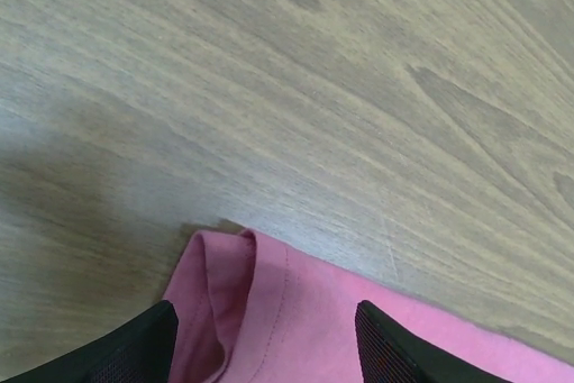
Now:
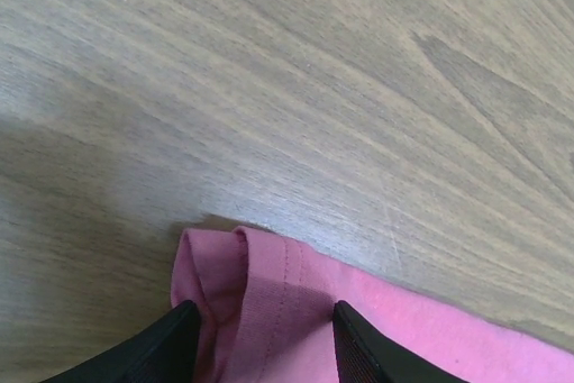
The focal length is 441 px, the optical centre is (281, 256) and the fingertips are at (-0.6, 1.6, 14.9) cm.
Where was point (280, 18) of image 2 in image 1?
[290, 52]
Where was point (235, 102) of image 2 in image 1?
[250, 124]
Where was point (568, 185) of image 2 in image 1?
[552, 202]
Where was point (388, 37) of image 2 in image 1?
[384, 68]
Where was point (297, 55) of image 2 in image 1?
[304, 84]
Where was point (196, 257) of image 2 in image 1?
[206, 255]
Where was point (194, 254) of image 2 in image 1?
[205, 253]
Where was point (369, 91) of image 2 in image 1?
[367, 115]
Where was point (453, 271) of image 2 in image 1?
[444, 278]
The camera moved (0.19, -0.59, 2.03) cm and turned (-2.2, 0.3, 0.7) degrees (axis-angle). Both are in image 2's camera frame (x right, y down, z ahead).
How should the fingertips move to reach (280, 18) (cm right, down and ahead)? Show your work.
Same point in image 1: (290, 52)
Lens distortion: small
Without the rotation = (290, 52) rotated by (2.2, -0.3, -0.7) degrees = (285, 31)
Parallax in y = 31 - 18 = 13 px
Pixels from centre = 31 - 256 = -225 px
Depth = (focal length × move down - pixels from centre × move ahead) / parallax = (441 × (-0.59) - (-225) × 2.03) / 13 = (-260.19 - (-456.75)) / 13 = 196.56 / 13 = 15.1 cm
Right of the camera = (x - centre x) × depth / focal length = (280 - 281) × 15.1 / 441 = 0.0 cm
Down from the camera = (y - centre y) × depth / focal length = (18 - 256) × 15.1 / 441 = -8.1 cm
Offset = (right, down, depth) - fingertips = (0.0, -8.1, 15.1) - (-0.6, 1.6, 14.9) = (0.6, -9.7, 0.2) cm
If I closed now, would that point be between the fingertips? no
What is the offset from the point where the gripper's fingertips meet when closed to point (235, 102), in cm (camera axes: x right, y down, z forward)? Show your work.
Same point in image 1: (250, 124)
Lens distortion: small
Without the rotation = (250, 124) rotated by (2.2, -0.3, -0.7) degrees = (246, 106)
Parallax in x = 246 - 235 = 11 px
Pixels from centre = 246 - 281 = -35 px
Depth = (focal length × move right - pixels from centre × move ahead) / parallax = (441 × 0.19 - (-35) × 2.03) / 11 = (83.79 - (-71.05)) / 11 = 154.84 / 11 = 14.1 cm
Right of the camera = (x - centre x) × depth / focal length = (235 - 281) × 14.1 / 441 = -1.5 cm
Down from the camera = (y - centre y) × depth / focal length = (102 - 256) × 14.1 / 441 = -4.9 cm
Offset = (right, down, depth) - fingertips = (-1.5, -4.9, 14.1) - (-0.6, 1.6, 14.9) = (-0.9, -6.5, -0.8) cm
If I closed now, would that point be between the fingertips? no
